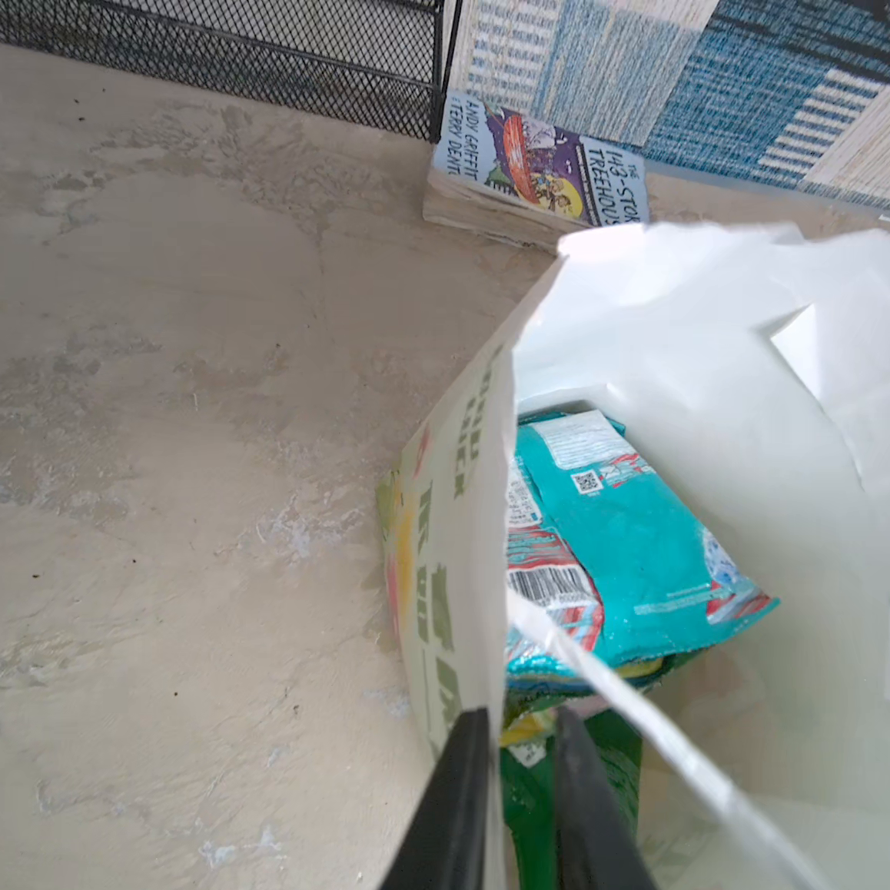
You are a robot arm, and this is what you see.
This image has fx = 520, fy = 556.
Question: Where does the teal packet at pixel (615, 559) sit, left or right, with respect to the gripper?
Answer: right

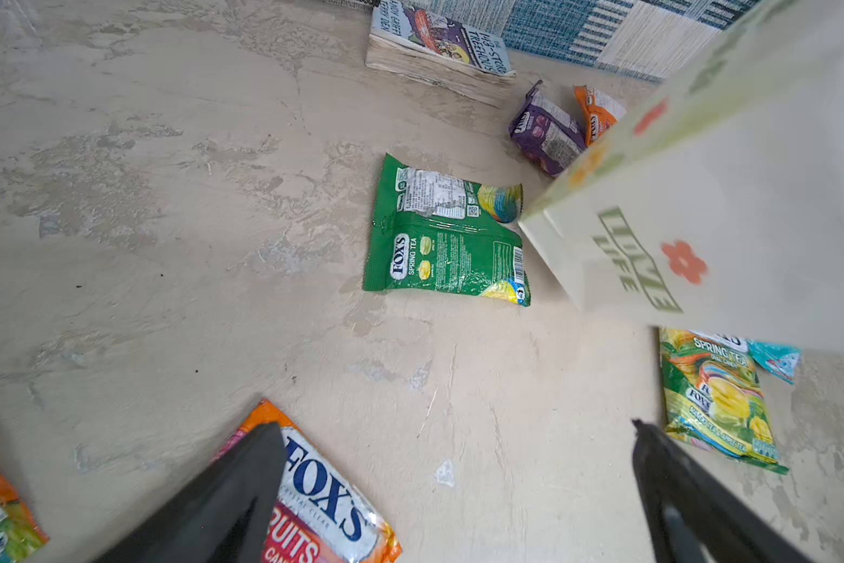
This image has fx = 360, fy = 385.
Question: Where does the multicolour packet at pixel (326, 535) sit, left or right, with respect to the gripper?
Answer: left

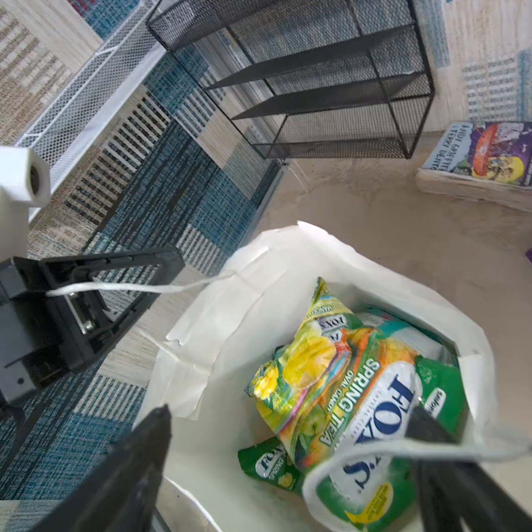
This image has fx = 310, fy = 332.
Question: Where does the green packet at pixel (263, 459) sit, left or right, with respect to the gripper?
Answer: left

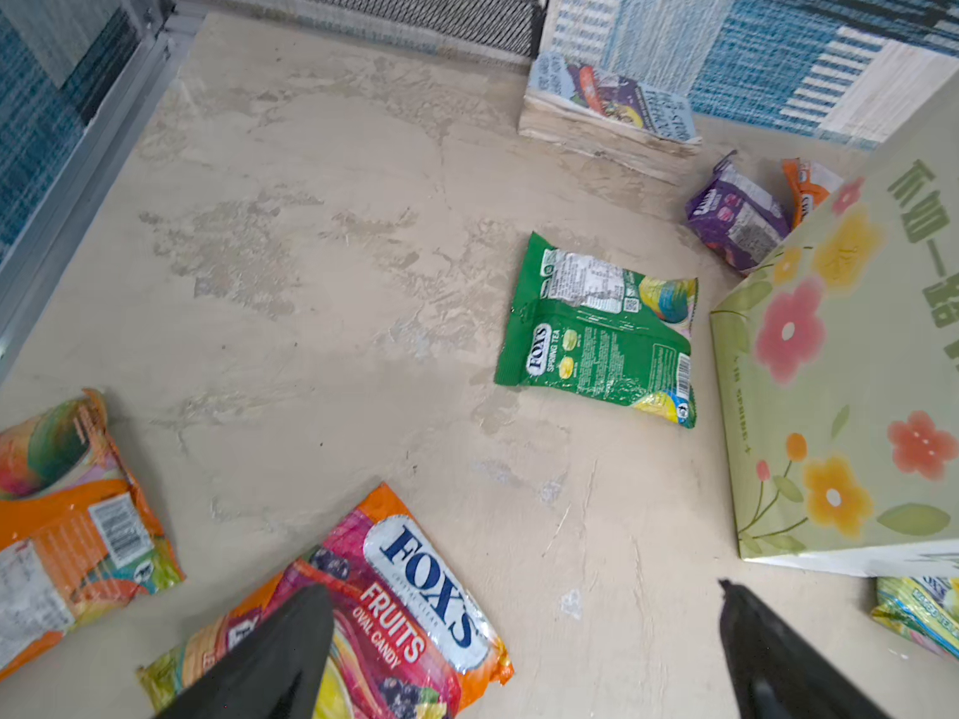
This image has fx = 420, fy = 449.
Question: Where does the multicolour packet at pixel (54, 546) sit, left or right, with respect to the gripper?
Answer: left

